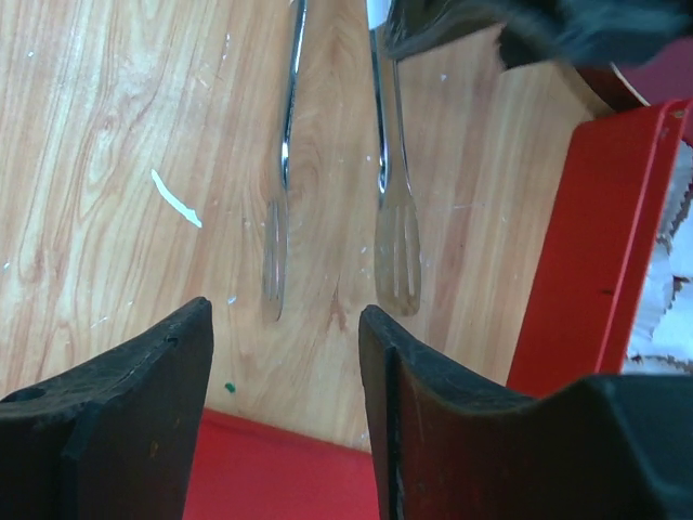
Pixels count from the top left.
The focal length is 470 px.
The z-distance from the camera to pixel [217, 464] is twenty-three centimetres.
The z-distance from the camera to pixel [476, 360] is twenty-eight centimetres.
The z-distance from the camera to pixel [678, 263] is thirty-three centimetres.
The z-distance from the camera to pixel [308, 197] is twenty-four centimetres.
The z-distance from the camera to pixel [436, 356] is ten centimetres.
